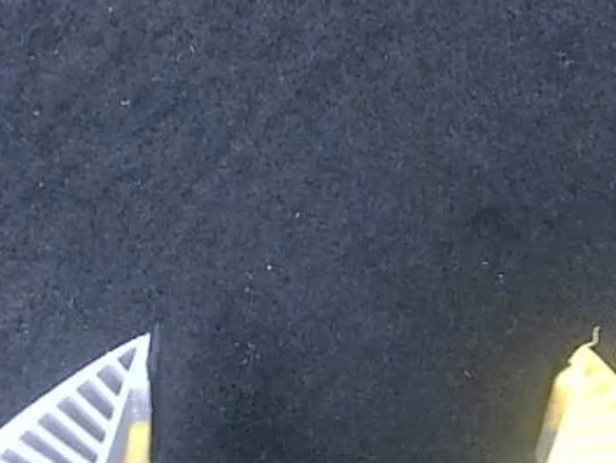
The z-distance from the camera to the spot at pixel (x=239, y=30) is 171 mm.
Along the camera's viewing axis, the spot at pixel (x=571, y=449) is 101 mm out.
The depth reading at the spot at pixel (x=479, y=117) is 184 mm.
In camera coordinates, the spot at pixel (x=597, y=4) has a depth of 197 mm.
